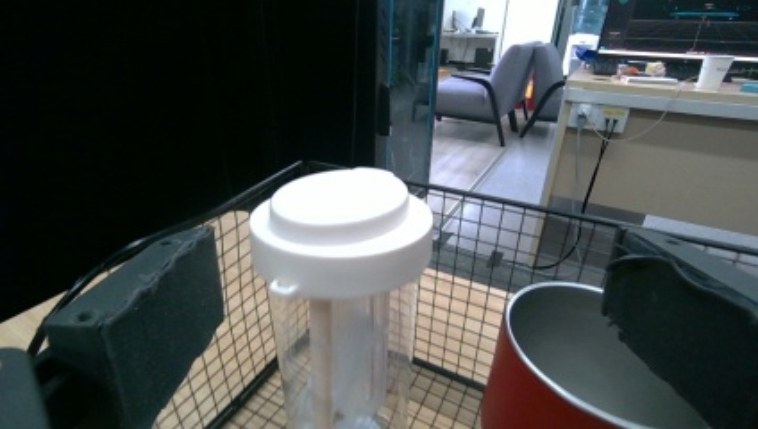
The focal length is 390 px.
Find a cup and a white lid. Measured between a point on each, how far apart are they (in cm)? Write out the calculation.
Cup: at (717, 63), depth: about 116.3 cm
White lid: at (340, 227), depth: about 14.7 cm
Difference across the image: about 113.3 cm
Depth difference = 116.3 - 14.7 = 101.6 cm
Total distance = sqrt(difference across the image^2 + depth difference^2) = sqrt(113.3^2 + 101.6^2) = 152.2 cm
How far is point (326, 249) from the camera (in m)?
0.15
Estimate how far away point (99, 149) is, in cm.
102.1
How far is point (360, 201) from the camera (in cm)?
16.5
